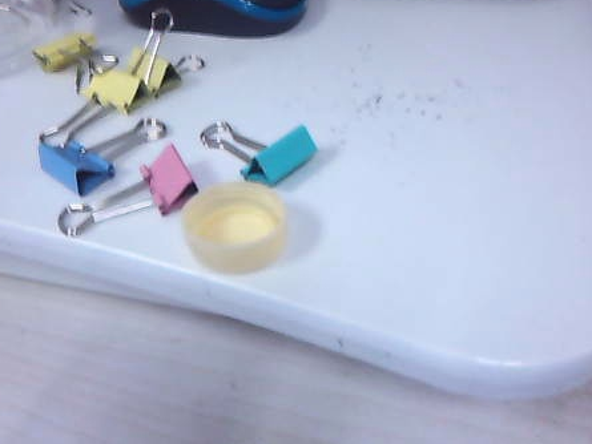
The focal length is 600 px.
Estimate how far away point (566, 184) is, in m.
0.217
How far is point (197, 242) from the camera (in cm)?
18.9
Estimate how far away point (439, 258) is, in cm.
19.3
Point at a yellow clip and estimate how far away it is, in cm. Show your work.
Pixel: (63, 52)
Edge pixels: (39, 62), (94, 40)
Size in pixels = √((94 - 39)² + (62 - 40)²) = 59 px
Actual size ≈ 2.8 cm
Distance from the camera = focal length · actual size / size in pixels = 600 · 2.8 / 59 = 28.5 cm
